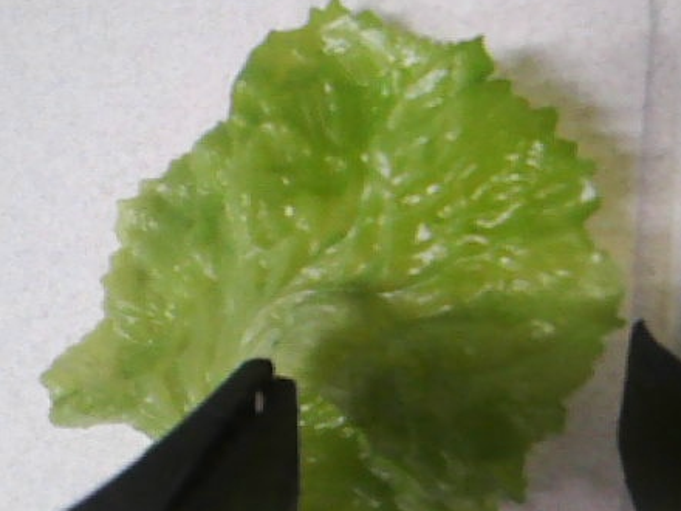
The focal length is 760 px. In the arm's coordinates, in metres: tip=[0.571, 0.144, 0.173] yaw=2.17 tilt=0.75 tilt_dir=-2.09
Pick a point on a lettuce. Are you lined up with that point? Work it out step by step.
Lettuce: at (381, 251)
Where the gripper would land if lowered straight down: (497, 412)
Gap right in the picture ≈ -0.019 m
Gap up in the picture ≈ 0.029 m
Picture right, in the arm's axes = (cos(yaw), sin(yaw)) = (cos(2.17), sin(2.17)) = (-0.564, 0.826)
Picture up, in the arm's axes = (-sin(yaw), cos(yaw)) = (-0.826, -0.564)
Move = gap right × picture right + gap up × picture up = -0.019 × (-0.564, 0.826) + 0.029 × (-0.826, -0.564) = (-0.013, -0.032) m
New position = tip + move = (0.571, 0.144) + (-0.013, -0.032) = (0.558, 0.112) m
Length of the move = √((-0.013)² + (-0.032)²) = 0.035 m
Lined up (within 0.02 m)? 0.035 ≥ 0.02, so no
